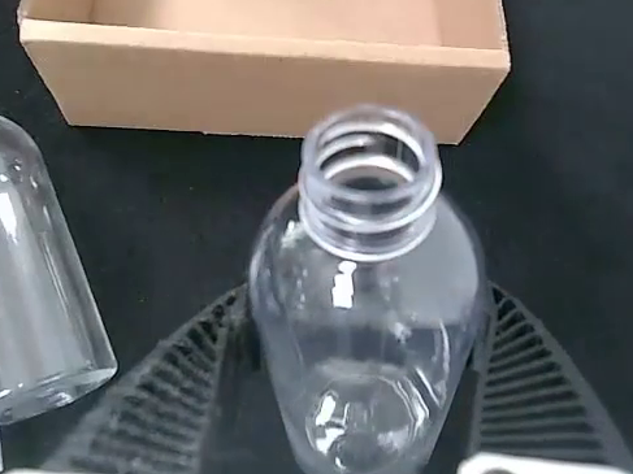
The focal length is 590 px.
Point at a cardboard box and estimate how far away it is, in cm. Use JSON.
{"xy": [256, 72], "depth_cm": 18.8}
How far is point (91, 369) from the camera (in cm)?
17.1
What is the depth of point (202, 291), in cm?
20.7
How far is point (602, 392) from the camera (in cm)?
21.2
